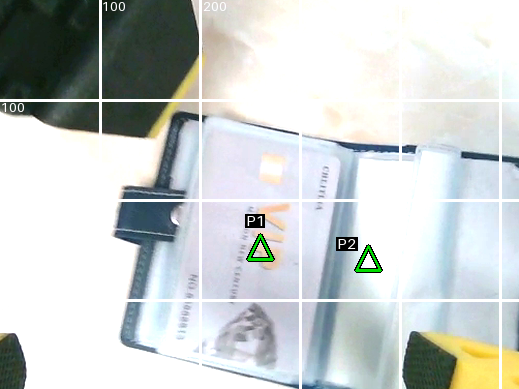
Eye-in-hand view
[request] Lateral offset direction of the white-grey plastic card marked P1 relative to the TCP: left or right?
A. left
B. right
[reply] B
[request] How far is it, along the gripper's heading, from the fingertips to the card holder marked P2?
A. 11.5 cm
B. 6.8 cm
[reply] B
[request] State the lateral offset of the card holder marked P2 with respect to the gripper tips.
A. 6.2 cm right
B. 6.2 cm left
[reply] A
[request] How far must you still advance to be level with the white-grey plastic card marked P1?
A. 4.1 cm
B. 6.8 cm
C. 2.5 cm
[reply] B
